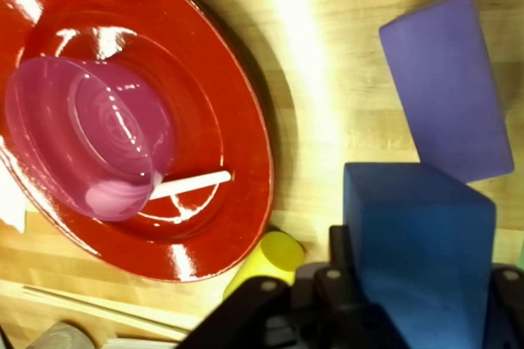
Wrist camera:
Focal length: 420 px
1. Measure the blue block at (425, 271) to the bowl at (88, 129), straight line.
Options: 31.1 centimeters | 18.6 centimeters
31.1 centimeters
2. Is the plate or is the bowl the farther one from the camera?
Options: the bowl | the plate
the bowl
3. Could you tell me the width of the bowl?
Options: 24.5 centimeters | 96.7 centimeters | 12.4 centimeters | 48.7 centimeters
12.4 centimeters
